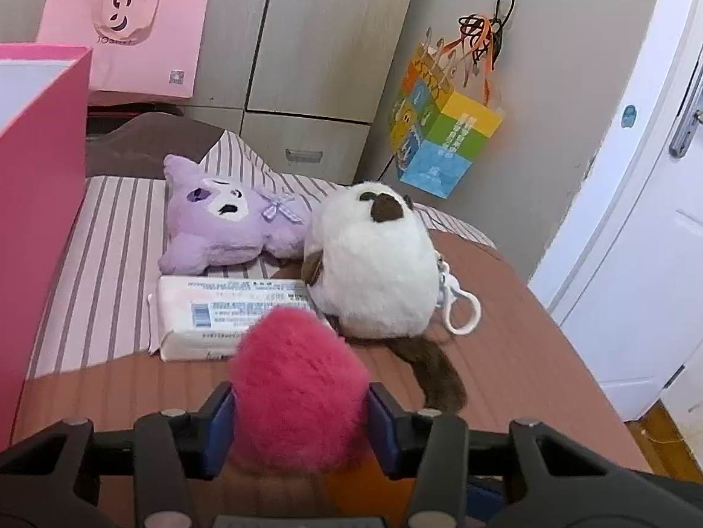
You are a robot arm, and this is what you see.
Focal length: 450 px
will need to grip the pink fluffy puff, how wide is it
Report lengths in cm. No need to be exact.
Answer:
Approximately 4 centimetres.
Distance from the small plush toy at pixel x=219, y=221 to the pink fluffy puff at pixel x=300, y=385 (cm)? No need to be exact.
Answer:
Approximately 14 centimetres.
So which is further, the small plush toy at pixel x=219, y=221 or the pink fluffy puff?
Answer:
The small plush toy.
